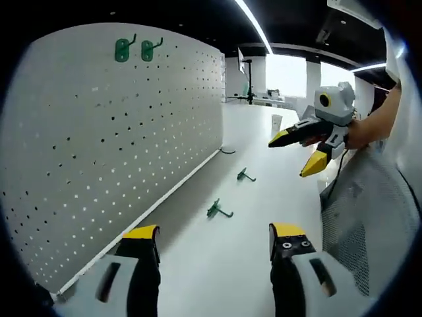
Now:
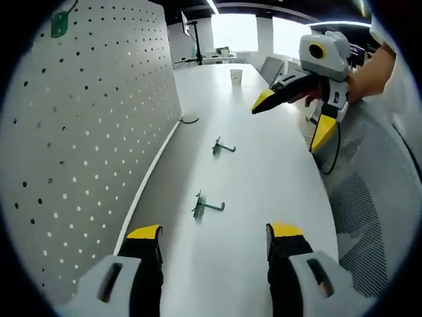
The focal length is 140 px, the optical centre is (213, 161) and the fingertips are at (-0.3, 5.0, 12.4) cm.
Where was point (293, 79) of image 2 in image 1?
[306, 124]
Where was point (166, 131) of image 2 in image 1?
[205, 154]
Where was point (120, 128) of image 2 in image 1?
[167, 144]
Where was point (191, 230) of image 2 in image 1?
[202, 226]
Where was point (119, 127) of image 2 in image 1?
[166, 143]
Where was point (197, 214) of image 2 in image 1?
[210, 215]
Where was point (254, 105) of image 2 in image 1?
[271, 140]
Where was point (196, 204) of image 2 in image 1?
[212, 206]
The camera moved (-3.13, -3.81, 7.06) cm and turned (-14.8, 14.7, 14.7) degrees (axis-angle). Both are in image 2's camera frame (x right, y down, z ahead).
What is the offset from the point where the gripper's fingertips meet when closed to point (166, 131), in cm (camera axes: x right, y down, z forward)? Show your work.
Match in image 1: (205, 154)
Lens distortion: too large to triangulate
Depth by eye ≈ 33.2 cm
Right of the camera ≈ -11.7 cm
Down from the camera ≈ -7.4 cm
Offset = (right, down, depth) - fingertips = (-11.7, -7.4, 33.2) - (-0.3, 5.0, 12.4) = (-11.4, -12.4, 20.8) cm
Would closing now pinch that exact spot? no
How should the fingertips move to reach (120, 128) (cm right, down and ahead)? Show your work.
Match in image 1: (167, 144)
Lens distortion: too large to triangulate
Depth by eye ≈ 17.7 cm
Right of the camera ≈ -14.2 cm
Down from the camera ≈ -5.1 cm
Offset = (right, down, depth) - fingertips = (-14.2, -5.1, 17.7) - (-0.3, 5.0, 12.4) = (-13.9, -10.1, 5.3) cm
Would closing now pinch that exact spot? no
